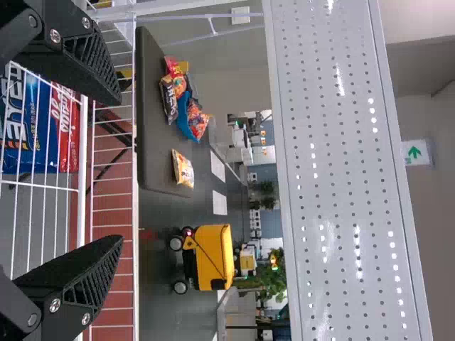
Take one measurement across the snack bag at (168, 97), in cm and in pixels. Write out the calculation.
Physical size ≈ 23.1 cm
Opposite edges: (164, 76), (173, 120)
Apparent size = √((173 - 164)² + (120 - 76)²) = 45 px
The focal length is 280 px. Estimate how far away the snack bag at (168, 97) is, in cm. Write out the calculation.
Distance from the camera = focal length × physical size / apparent size = 280 × 23.1 / 45 = 143.7 cm
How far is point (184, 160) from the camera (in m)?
1.586
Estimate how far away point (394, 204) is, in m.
0.404
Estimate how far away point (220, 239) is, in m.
3.323
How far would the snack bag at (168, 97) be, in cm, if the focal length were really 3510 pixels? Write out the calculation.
Distance from the camera = focal length × physical size / apparent size = 3510 × 23.1 / 45 = 1801.8 cm
